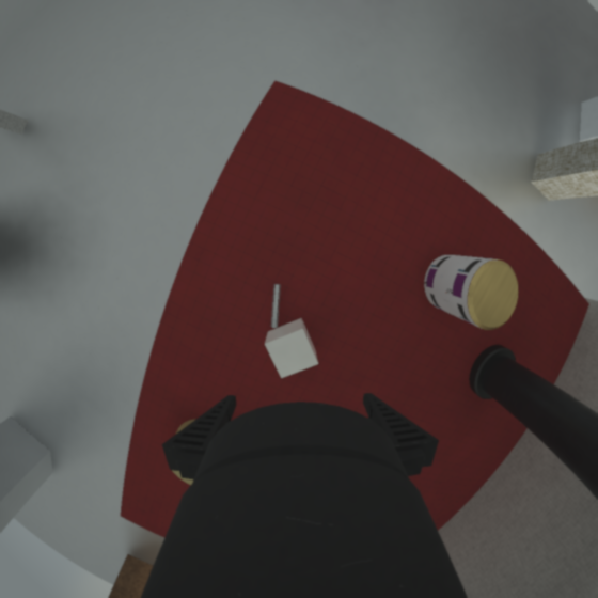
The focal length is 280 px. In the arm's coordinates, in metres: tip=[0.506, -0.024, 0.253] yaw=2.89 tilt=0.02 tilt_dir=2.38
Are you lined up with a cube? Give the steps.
Cube: pixel (290, 348)
Where the gripper would land: (295, 312)
Error right in the image: about -0.006 m
Error up in the image: about -0.030 m
Image right, in the arm's axes = (cos(yaw), sin(yaw)) = (cos(2.89), sin(2.89)) = (-0.969, 0.249)
Image up, in the arm's axes = (-sin(yaw), cos(yaw)) = (-0.249, -0.969)
Move = error right * image right + error up * image up = -0.006 * (-0.969, 0.249) + (-0.030) * (-0.249, -0.969) = (0.013, 0.028) m
Target = tip + move = (0.506, -0.024) + (0.013, 0.028) = (0.519, 0.004) m
Distance to move = sqrt(0.013^2 + 0.028^2) = 0.031 m
Lined up (within 0.02 m)? 0.031 >= 0.02, so no
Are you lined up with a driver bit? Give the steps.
Driver bit: pixel (276, 305)
Where the gripper would land: (295, 312)
Error right in the image: about -0.023 m
Error up in the image: about 0.011 m
Image right, in the arm's axes = (cos(yaw), sin(yaw)) = (cos(2.89), sin(2.89)) = (-0.969, 0.249)
Image up, in the arm's axes = (-sin(yaw), cos(yaw)) = (-0.249, -0.969)
Move = error right * image right + error up * image up = -0.023 * (-0.969, 0.249) + 0.011 * (-0.249, -0.969) = (0.020, -0.016) m
Target = tip + move = (0.506, -0.024) + (0.020, -0.016) = (0.526, -0.040) m
Distance to move = sqrt(0.020^2 + (-0.016)^2) = 0.026 m
Lined up (within 0.02 m)? 0.026 >= 0.02, so no
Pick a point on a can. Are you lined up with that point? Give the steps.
Can: pixel (473, 289)
Where the gripper would land: (295, 312)
Error right in the image: about 0.172 m
Error up in the image: about 0.043 m
Image right, in the arm's axes = (cos(yaw), sin(yaw)) = (cos(2.89), sin(2.89)) = (-0.969, 0.249)
Image up, in the arm's axes = (-sin(yaw), cos(yaw)) = (-0.249, -0.969)
Move = error right * image right + error up * image up = 0.172 * (-0.969, 0.249) + 0.043 * (-0.249, -0.969) = (-0.177, 0.001) m
Target = tip + move = (0.506, -0.024) + (-0.177, 0.001) = (0.329, -0.023) m
Distance to move = sqrt((-0.177)^2 + 0.001^2) = 0.177 m
Lined up (within 0.02 m)? 0.177 >= 0.02, so no
